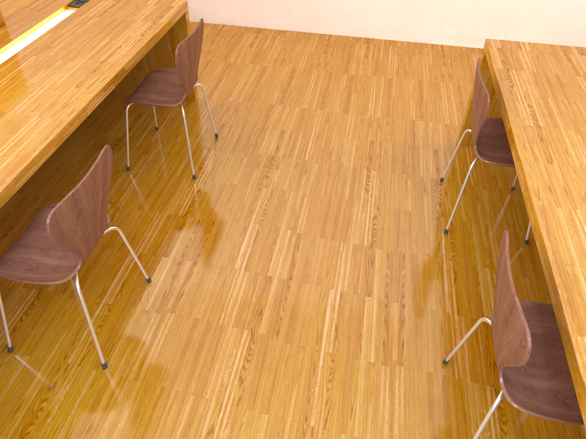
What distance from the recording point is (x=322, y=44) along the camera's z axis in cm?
395

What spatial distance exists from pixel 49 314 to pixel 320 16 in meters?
3.10

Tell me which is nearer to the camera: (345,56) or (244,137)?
(244,137)

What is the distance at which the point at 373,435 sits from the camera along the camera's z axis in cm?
163

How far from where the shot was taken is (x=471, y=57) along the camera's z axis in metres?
3.84

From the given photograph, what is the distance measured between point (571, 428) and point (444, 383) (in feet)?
1.36

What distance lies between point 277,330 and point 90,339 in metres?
0.70

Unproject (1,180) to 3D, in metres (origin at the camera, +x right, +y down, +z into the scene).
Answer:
(-0.92, -0.12, 1.60)

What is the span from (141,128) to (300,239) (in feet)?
4.25

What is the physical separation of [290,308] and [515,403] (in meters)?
0.93

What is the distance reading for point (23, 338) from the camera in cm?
187

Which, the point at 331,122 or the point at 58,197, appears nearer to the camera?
the point at 58,197

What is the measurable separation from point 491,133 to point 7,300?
2.18 metres

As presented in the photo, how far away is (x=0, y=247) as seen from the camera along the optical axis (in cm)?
222

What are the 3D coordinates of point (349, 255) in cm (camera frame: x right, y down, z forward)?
(25, 16, 224)

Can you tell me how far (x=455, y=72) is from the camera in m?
3.64

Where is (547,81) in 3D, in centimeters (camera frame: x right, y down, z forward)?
(112, -60, 222)

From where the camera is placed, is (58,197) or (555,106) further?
(58,197)

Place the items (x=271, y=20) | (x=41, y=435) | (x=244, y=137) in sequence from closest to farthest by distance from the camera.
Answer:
(x=41, y=435) → (x=244, y=137) → (x=271, y=20)

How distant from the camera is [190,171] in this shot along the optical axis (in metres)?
2.67

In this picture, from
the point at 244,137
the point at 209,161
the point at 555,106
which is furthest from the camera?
the point at 244,137

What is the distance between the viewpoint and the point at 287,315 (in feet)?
6.50

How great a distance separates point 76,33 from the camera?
8.15ft
